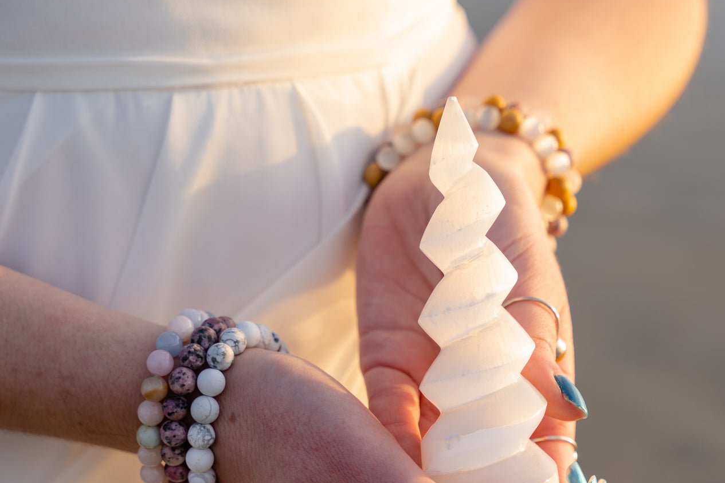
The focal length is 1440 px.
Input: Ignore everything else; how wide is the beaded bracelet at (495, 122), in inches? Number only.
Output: 2.7
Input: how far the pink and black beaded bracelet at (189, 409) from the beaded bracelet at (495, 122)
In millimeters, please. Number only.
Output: 175
